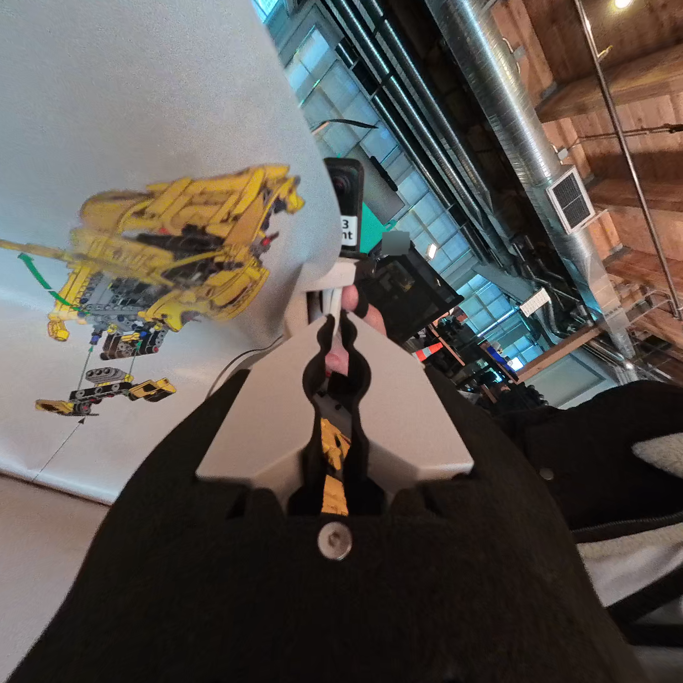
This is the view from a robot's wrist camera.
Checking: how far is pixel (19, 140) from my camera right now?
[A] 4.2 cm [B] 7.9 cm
B
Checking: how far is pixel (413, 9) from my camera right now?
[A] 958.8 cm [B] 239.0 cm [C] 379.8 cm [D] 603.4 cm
C
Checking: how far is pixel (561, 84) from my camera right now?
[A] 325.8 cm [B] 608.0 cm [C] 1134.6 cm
A
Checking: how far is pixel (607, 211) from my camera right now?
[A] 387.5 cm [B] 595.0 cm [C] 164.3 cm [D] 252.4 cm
A
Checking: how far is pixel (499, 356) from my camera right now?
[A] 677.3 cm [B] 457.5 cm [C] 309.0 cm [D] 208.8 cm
B
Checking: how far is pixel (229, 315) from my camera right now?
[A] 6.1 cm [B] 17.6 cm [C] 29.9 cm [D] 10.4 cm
B
